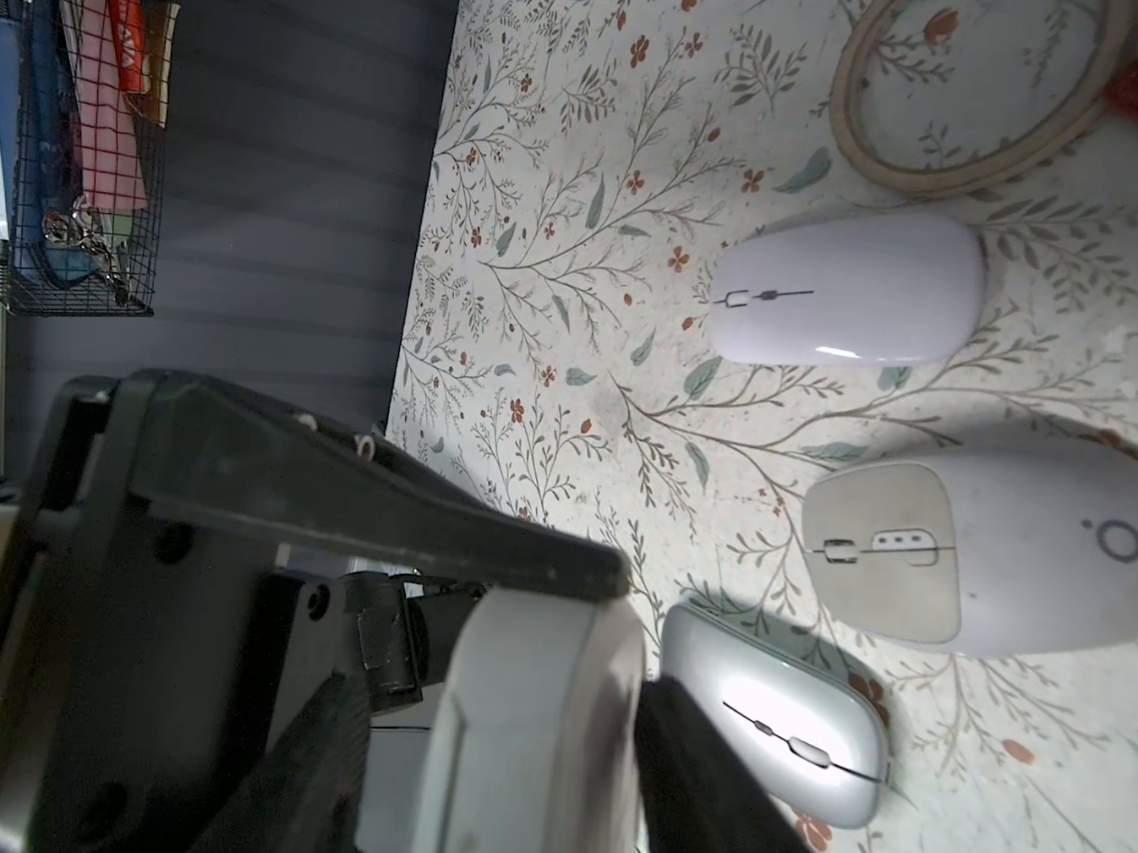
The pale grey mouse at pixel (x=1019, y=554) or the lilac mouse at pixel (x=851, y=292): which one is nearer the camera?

The pale grey mouse is nearer the lens.

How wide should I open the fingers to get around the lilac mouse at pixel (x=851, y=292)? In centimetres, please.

That'd be about 5.7 centimetres.

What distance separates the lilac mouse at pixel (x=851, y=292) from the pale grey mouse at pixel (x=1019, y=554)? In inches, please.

Around 3.9 inches.

